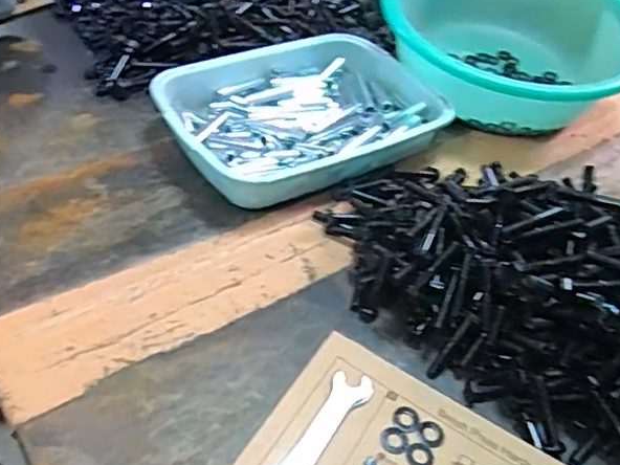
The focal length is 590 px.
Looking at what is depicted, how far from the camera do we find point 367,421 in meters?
0.434

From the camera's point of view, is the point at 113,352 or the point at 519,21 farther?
the point at 519,21

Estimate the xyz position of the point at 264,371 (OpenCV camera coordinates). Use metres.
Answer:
(-0.038, 0.116, 0.492)

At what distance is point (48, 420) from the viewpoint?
0.440 meters

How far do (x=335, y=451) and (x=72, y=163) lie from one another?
452mm

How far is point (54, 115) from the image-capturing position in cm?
74.8

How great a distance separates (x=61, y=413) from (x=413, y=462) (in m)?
0.265

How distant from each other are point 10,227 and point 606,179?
2.272 ft

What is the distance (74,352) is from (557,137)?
0.666 meters

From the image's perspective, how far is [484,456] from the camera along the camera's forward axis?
1.413ft

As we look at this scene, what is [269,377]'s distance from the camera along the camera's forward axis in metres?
0.488

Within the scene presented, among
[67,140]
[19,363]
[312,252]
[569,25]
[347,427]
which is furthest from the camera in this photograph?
[569,25]

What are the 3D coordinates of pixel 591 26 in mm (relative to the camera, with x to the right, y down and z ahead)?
(412, -302, 890)

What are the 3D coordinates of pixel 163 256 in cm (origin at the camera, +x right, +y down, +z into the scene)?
(-14.4, 2.3, 57.8)

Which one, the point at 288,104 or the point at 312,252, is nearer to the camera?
the point at 312,252

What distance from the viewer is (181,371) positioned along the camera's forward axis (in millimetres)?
483

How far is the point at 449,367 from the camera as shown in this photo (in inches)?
20.04

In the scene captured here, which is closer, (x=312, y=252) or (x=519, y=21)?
(x=312, y=252)

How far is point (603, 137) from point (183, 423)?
0.676 metres

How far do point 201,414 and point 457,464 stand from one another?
0.193 metres

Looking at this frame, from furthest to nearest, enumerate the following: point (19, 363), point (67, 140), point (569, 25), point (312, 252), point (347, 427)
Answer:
1. point (569, 25)
2. point (67, 140)
3. point (312, 252)
4. point (19, 363)
5. point (347, 427)

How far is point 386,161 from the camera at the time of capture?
692 millimetres

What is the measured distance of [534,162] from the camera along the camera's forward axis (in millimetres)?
768
